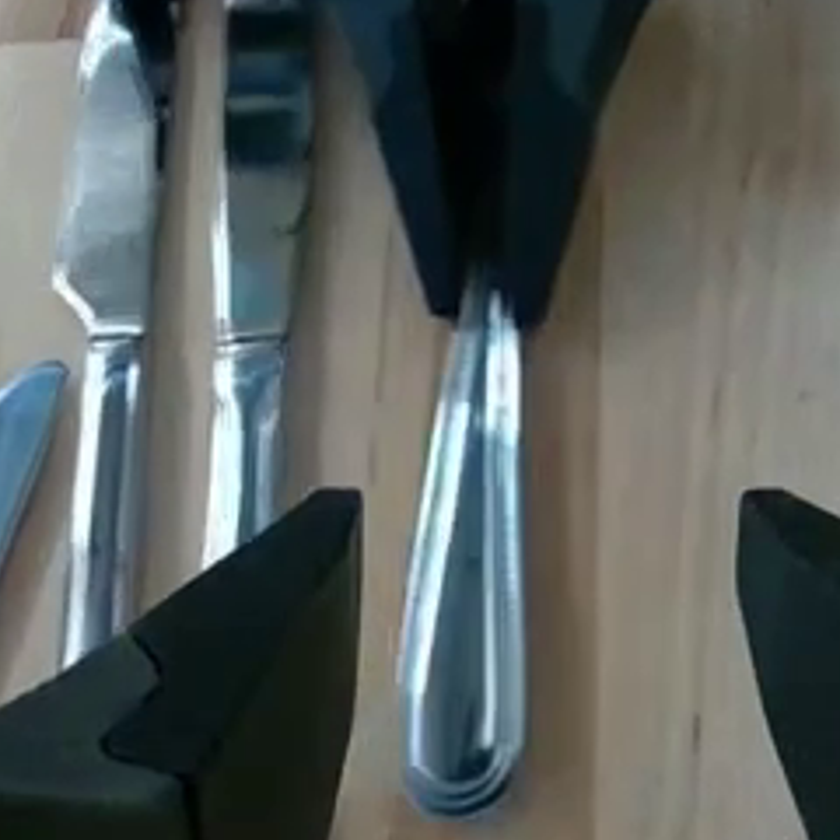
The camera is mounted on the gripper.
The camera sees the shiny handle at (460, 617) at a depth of 0.179 metres.
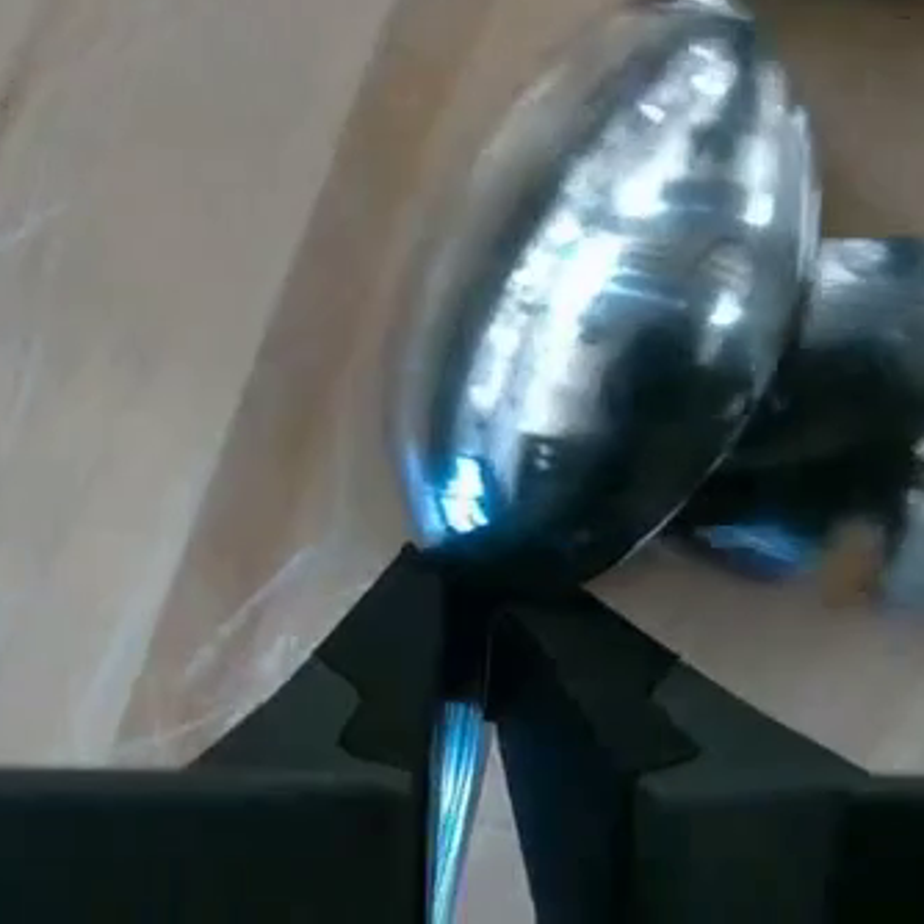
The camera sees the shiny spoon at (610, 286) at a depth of 0.081 metres.
